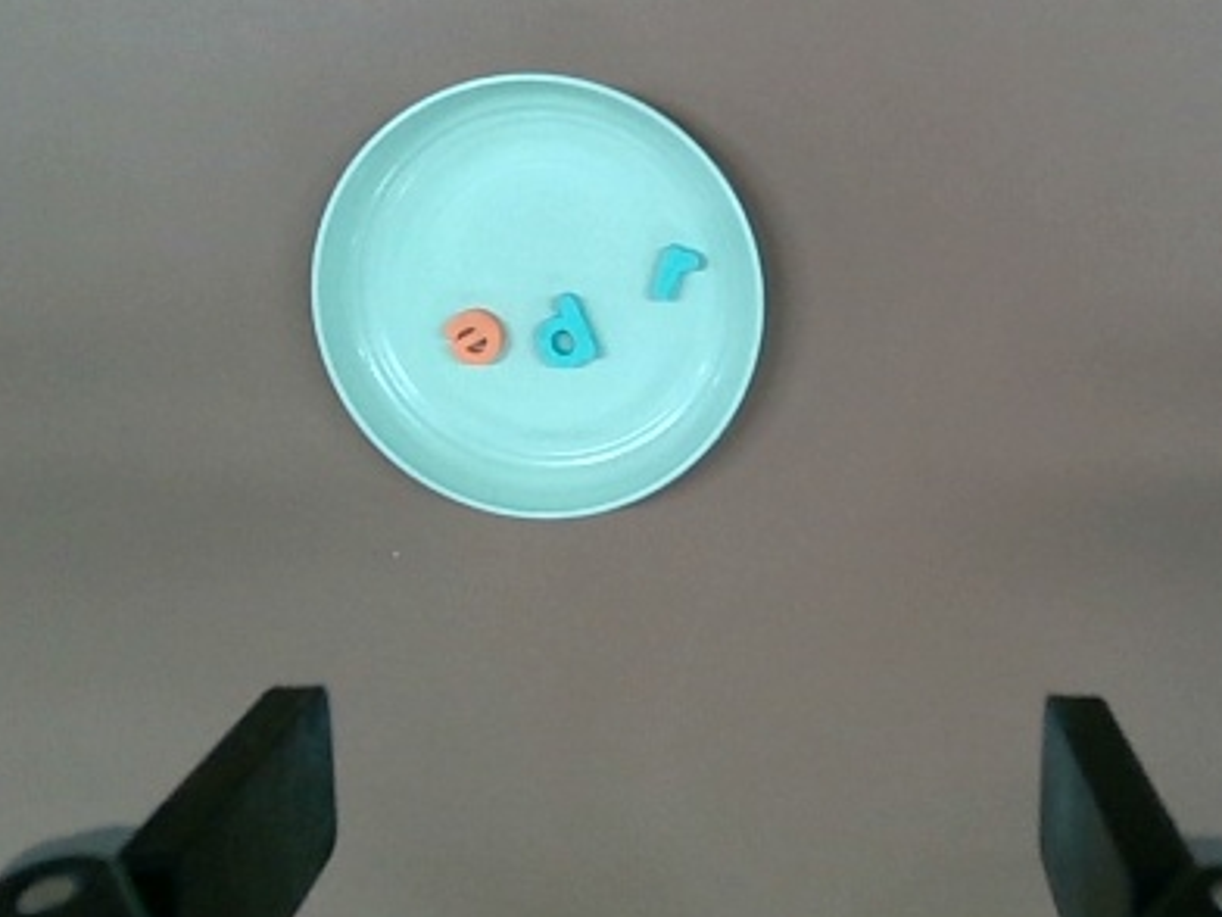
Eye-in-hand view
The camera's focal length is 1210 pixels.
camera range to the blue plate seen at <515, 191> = 538 mm
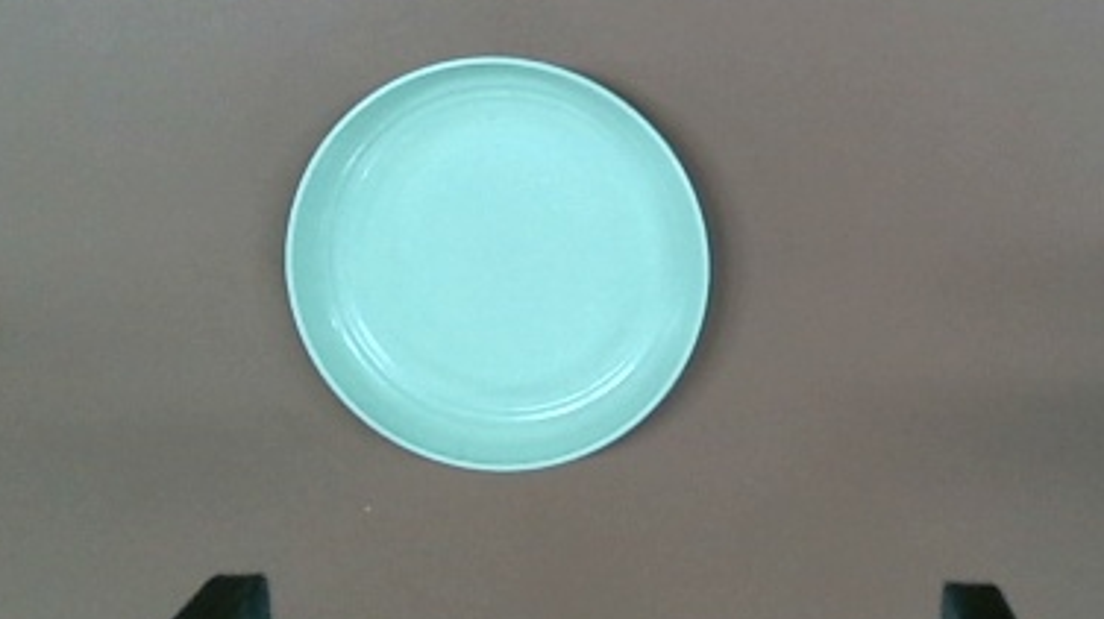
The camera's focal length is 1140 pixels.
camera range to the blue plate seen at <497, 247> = 551 mm
